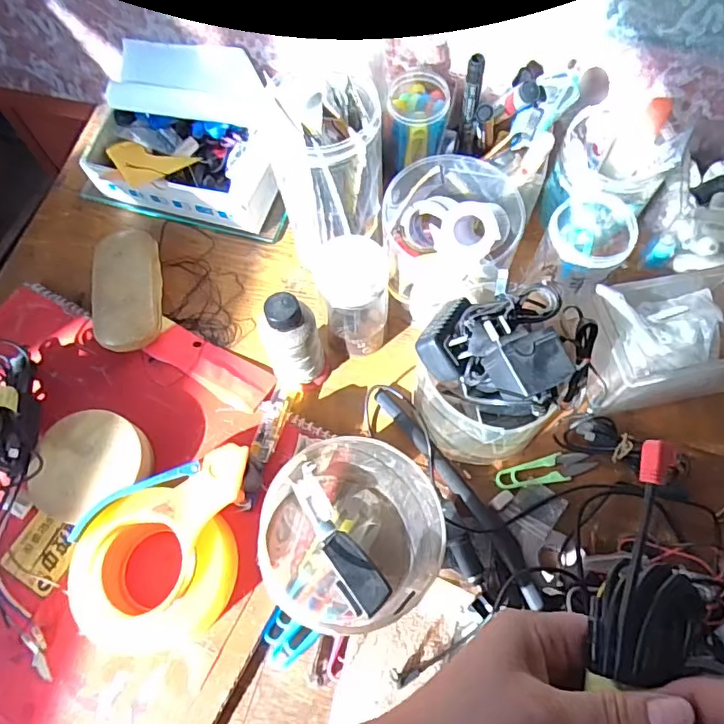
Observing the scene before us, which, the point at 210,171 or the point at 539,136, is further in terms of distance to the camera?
the point at 210,171

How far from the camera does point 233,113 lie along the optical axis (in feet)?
1.947

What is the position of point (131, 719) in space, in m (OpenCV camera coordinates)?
(-0.179, 0.279, 0.423)

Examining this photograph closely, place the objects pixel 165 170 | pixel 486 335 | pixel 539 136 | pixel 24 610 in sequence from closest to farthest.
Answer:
pixel 486 335 → pixel 24 610 → pixel 539 136 → pixel 165 170

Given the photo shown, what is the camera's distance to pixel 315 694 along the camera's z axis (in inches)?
17.03

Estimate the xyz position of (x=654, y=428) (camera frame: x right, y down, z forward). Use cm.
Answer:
(27.6, 6.3, 51.0)

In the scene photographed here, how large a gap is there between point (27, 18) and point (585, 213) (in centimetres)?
67.3

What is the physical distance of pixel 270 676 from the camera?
43.7 cm

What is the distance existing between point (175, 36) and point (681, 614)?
69.4 cm

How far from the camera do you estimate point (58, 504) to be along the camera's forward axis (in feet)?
1.516

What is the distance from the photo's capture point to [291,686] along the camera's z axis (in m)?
0.434

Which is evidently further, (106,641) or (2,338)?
(2,338)

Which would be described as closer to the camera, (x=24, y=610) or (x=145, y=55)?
(x=24, y=610)

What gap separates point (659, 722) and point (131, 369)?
0.502 m

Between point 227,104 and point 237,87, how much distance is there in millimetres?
22

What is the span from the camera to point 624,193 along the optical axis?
52.1cm

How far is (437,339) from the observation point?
1.311 ft

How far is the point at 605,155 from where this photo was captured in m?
0.559

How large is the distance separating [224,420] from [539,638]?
35.4 cm

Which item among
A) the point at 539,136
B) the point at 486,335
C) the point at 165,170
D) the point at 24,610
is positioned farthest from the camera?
the point at 165,170

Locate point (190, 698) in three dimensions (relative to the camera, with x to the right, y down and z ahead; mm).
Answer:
(-134, 264, 425)

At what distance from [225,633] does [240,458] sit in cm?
14.4

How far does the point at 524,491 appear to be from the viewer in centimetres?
49.0
